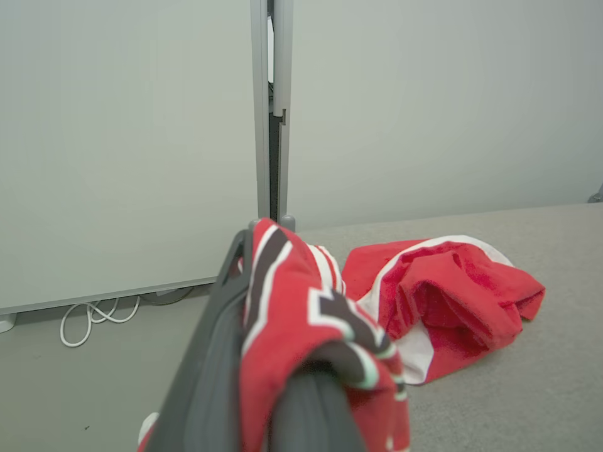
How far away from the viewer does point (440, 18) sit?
0.645 meters

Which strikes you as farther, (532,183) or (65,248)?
(532,183)

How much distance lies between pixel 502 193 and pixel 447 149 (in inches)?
10.99

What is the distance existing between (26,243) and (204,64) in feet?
1.817

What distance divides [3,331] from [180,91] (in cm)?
76.8

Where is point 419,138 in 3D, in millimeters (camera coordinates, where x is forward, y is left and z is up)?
(780, -282, 212)

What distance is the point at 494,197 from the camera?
0.961 meters

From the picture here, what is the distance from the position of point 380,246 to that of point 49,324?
85.8cm

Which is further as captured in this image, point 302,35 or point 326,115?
point 326,115

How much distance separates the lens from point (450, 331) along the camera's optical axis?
0.288 m

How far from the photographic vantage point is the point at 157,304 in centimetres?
80.5

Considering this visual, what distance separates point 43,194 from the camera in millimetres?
562

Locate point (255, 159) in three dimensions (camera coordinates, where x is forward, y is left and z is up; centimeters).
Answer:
(67.8, 10.5, 14.9)

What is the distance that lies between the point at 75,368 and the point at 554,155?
137.6 cm

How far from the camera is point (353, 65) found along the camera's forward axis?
2.102ft

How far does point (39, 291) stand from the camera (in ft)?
2.165

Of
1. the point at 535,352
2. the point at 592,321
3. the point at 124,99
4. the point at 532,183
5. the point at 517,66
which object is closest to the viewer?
the point at 535,352

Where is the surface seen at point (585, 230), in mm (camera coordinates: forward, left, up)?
(514, -438, -7)

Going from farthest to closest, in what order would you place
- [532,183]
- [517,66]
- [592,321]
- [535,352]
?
[532,183] > [517,66] > [592,321] > [535,352]

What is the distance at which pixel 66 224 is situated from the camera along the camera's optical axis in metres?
0.606

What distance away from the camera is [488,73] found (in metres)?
0.743

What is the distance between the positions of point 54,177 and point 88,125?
0.135 meters

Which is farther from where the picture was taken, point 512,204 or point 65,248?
point 512,204
